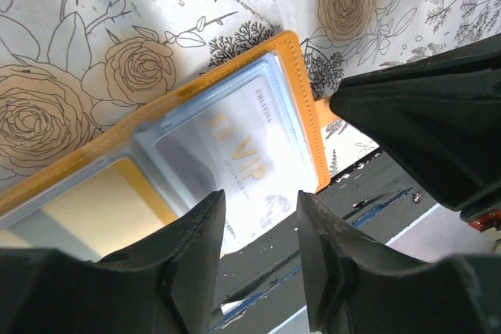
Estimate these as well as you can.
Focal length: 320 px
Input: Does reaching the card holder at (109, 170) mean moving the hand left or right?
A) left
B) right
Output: A
